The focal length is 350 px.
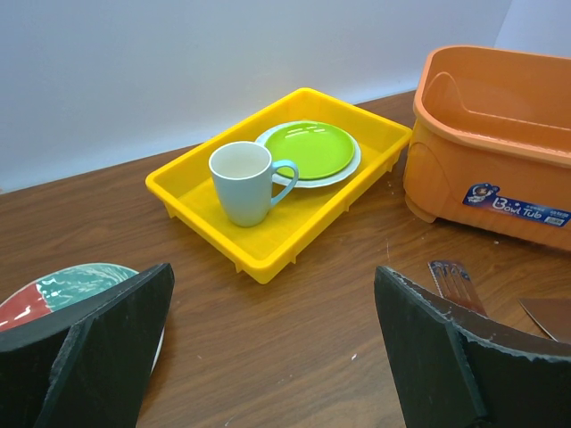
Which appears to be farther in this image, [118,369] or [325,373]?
[325,373]

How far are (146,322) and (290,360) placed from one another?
11.64 inches

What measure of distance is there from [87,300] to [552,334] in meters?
0.48

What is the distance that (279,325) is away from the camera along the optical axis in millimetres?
414

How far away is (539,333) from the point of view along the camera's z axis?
404 mm

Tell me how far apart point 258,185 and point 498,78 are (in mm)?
443

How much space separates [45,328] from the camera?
0.08 m

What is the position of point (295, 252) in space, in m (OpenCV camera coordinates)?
(0.006, 0.047, 0.458)

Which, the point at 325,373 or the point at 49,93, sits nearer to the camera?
the point at 325,373

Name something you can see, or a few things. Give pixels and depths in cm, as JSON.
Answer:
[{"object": "plastic bin", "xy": [500, 152], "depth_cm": 37.7}]

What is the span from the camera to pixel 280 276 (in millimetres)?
460

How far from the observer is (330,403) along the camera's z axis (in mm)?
356

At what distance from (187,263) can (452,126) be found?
1.723 feet

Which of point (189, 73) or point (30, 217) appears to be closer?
point (30, 217)

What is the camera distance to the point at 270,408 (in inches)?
13.87

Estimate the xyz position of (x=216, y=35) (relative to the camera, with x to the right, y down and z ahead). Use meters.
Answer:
(-0.126, -0.305, 0.580)

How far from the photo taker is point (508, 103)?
0.59 meters

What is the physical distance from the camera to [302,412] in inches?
13.78
